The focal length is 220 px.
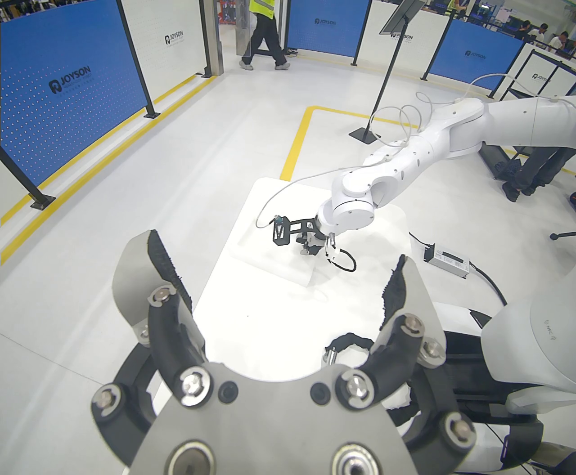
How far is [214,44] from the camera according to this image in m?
3.04

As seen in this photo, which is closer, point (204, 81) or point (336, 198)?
point (336, 198)

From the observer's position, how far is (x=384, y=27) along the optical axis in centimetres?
164.0

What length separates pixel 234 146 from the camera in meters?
2.14

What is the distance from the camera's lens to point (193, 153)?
203.6 cm

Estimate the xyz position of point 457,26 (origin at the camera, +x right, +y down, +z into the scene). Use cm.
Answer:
(314.7, -371.6, 324.8)

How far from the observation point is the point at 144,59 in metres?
2.11

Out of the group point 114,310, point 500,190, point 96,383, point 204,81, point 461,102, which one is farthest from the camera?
point 204,81

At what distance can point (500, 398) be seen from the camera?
2.082ft

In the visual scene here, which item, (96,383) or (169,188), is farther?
(169,188)

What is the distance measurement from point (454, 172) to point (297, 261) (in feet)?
8.11

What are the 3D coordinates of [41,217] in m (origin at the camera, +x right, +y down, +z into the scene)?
(-1.726, -0.175, 1.469)

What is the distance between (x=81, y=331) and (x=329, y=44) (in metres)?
5.66

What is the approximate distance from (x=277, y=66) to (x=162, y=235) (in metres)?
3.88

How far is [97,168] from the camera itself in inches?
72.19

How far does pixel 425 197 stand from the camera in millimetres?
1884

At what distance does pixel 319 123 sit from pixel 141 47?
2.03 meters

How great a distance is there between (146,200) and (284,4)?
456.5cm

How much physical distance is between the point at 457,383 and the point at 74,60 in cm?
304.4

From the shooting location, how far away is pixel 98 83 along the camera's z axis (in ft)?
5.67

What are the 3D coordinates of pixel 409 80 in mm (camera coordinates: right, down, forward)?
(2537, -3048, 3858)

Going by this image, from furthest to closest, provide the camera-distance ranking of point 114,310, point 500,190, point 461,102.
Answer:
point 500,190 → point 114,310 → point 461,102

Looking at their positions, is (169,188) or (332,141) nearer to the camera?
(169,188)
